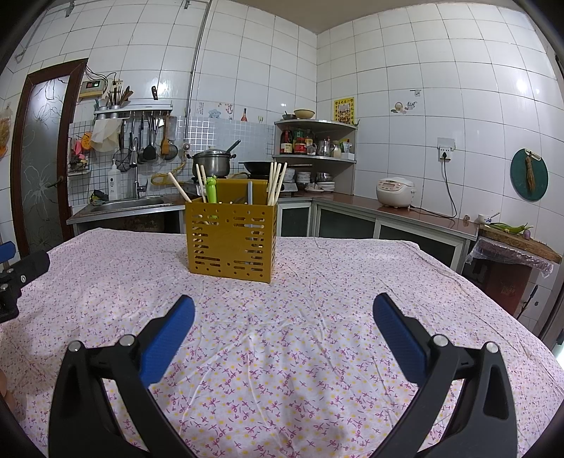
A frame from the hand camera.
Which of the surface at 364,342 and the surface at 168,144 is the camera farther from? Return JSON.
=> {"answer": "surface at 168,144"}
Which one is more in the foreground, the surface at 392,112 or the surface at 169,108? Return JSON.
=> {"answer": "surface at 169,108"}
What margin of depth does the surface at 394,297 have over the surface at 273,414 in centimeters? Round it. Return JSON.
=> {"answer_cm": 18}
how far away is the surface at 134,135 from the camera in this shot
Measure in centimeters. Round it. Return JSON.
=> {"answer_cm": 113}
